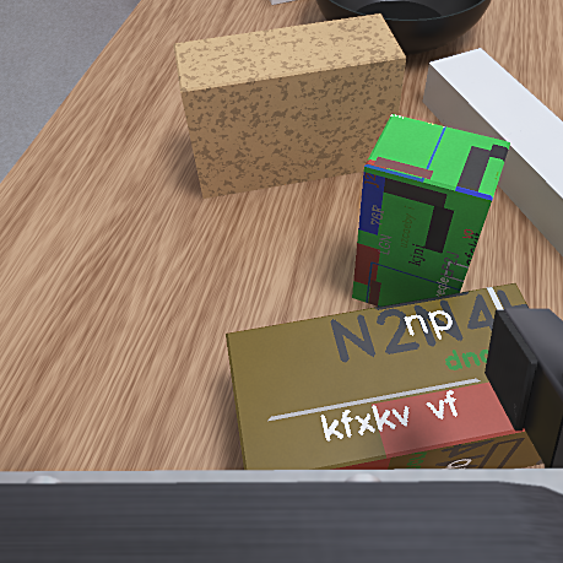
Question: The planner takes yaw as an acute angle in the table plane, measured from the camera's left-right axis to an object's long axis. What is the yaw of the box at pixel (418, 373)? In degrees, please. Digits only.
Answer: 10

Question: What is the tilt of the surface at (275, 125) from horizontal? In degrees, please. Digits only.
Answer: 90

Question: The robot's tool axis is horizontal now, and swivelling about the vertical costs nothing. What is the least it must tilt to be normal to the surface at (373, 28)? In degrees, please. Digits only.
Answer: 90

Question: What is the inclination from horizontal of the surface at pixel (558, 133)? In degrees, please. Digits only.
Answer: 0

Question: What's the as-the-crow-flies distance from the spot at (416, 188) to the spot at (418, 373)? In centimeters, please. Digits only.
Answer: 5.4

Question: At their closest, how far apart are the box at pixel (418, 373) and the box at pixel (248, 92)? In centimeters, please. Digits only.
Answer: 9.5

